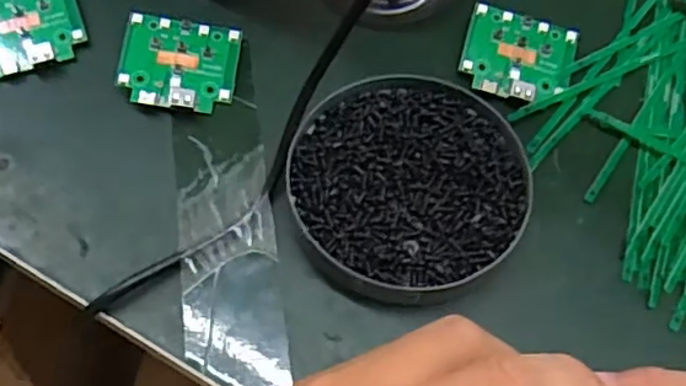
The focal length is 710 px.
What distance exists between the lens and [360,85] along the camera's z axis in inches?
14.53

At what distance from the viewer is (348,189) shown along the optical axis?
0.33 m

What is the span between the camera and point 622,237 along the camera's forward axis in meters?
0.34

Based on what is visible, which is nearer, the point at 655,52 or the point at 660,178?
the point at 660,178

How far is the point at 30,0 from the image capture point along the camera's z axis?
385mm

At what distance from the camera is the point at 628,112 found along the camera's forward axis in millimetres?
377

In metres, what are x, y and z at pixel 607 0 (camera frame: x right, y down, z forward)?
(0.155, -0.113, 0.414)

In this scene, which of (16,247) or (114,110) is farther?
(114,110)

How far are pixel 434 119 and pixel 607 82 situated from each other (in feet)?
0.36

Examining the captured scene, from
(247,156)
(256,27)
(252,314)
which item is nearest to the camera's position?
(252,314)

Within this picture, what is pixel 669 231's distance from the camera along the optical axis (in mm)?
341

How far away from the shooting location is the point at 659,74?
0.39 metres

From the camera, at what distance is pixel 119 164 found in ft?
1.16

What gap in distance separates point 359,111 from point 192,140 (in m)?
0.09

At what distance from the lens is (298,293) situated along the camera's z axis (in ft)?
1.06

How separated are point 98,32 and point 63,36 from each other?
0.02m

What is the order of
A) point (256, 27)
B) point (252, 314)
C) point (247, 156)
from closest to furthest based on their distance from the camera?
point (252, 314)
point (247, 156)
point (256, 27)

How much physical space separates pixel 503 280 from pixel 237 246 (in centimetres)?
12.6

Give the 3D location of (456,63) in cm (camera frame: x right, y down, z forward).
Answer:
(6.2, -7.1, 38.4)

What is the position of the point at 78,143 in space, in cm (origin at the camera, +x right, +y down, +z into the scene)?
(-13.5, -2.5, 35.9)

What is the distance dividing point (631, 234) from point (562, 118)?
0.07 m

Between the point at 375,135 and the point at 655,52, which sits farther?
the point at 655,52

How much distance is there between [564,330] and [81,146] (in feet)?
0.82
